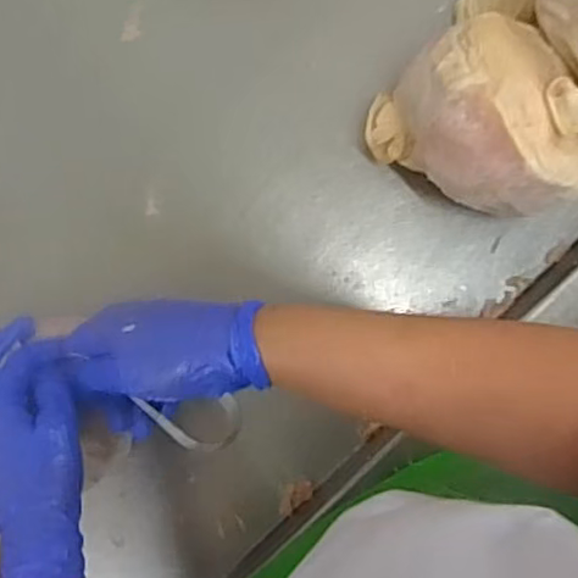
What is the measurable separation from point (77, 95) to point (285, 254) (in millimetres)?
215

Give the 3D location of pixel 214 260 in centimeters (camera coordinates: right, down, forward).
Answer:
(-6.2, -2.2, 58.7)

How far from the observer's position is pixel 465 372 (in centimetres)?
38.8

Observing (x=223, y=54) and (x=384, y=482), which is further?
(x=223, y=54)

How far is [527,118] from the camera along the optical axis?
1.475 ft

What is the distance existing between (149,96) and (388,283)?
240mm

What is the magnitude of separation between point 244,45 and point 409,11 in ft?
0.41

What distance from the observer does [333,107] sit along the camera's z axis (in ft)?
1.90

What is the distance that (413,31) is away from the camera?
0.57 m

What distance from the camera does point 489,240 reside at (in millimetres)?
569

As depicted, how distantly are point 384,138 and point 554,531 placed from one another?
316mm

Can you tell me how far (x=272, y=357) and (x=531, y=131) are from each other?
203mm

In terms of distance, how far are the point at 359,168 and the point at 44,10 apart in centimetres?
28.5

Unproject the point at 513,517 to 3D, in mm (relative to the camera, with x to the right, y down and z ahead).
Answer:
(89, 93, 311)

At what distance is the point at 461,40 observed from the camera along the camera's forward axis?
1.568ft

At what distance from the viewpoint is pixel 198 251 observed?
1.926 feet

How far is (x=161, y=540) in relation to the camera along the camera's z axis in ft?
1.95

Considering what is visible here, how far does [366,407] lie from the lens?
0.40 metres

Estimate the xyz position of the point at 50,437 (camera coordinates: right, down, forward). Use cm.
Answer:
(-14.3, 8.9, 42.5)
